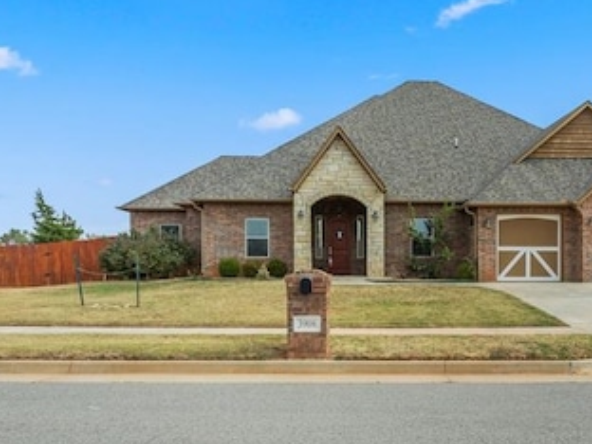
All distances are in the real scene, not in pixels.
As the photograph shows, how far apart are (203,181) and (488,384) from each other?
70.6 ft

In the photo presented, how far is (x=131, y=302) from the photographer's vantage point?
18.6 meters

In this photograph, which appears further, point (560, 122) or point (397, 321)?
point (560, 122)

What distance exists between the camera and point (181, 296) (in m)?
20.0

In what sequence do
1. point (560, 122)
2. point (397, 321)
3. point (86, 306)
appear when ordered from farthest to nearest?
point (560, 122) → point (86, 306) → point (397, 321)

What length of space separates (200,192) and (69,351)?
17210mm

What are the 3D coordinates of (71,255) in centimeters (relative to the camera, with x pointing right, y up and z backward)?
(-944, -146, -3101)

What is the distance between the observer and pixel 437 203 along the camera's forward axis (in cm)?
2675

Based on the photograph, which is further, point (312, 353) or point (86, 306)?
point (86, 306)

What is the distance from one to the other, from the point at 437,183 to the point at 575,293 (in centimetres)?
869

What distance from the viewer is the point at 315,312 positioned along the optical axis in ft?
33.3

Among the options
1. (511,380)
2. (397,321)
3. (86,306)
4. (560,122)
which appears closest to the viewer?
(511,380)

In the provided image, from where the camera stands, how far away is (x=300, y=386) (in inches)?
345

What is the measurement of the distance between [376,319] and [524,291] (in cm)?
846

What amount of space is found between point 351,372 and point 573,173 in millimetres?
19246

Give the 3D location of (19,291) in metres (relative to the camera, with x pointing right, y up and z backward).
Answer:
(-9.44, -2.44, -25.33)

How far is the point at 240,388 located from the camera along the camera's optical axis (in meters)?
8.69

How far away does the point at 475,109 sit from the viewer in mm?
32393

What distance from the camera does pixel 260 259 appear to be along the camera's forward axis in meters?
27.2

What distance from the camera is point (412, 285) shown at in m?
22.6

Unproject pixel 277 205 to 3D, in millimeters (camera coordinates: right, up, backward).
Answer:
(-648, 592, -27363)

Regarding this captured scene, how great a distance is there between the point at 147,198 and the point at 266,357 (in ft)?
71.7

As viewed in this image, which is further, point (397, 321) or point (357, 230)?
point (357, 230)
